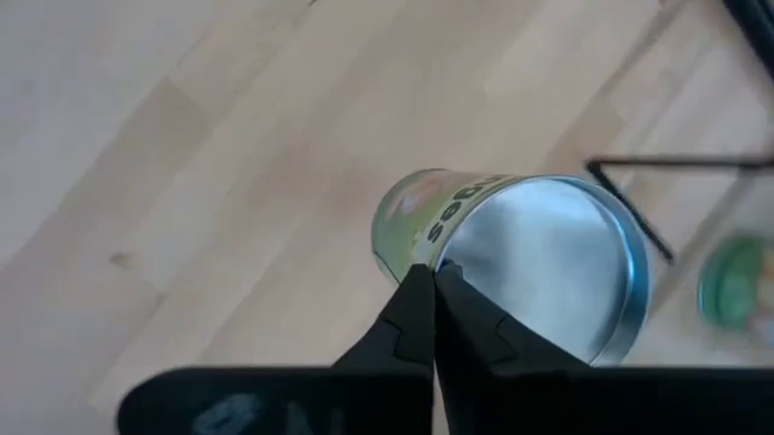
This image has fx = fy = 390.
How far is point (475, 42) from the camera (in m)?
0.33
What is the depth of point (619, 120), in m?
0.38
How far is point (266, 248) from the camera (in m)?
0.31
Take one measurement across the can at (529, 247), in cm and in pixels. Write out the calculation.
True size: about 10.1 cm
Opposite edges: (391, 189), (648, 297)
Apparent size = sqrt((648 - 391)^2 + (297 - 189)^2) = 279 px
